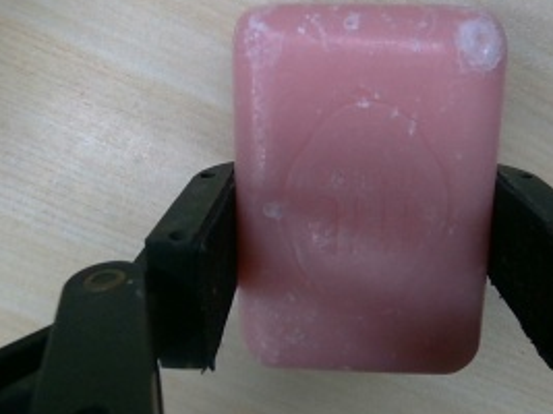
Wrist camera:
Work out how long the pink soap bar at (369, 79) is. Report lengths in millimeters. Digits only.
69

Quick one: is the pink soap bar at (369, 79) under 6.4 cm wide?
yes

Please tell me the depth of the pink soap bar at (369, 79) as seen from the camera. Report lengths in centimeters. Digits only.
7.7

